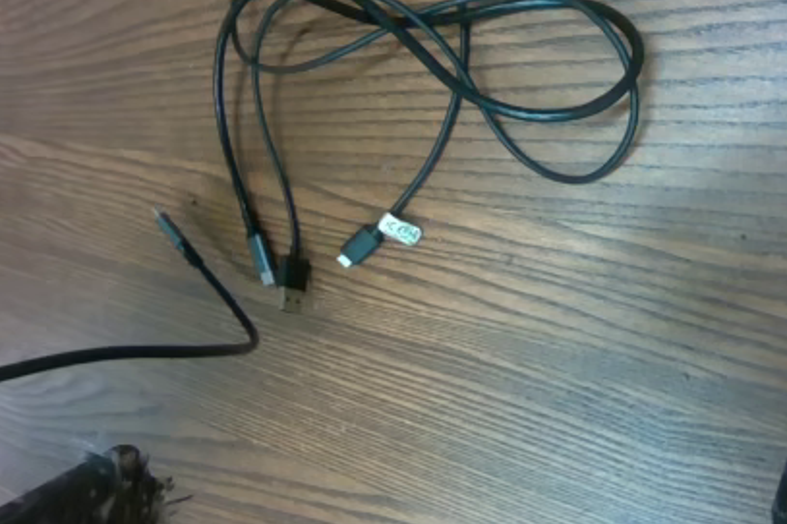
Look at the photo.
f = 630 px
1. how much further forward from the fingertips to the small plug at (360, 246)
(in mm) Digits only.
218
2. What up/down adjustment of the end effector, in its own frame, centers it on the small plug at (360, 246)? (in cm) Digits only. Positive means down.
5.7
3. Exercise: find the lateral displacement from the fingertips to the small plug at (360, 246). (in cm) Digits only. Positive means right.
-5.9
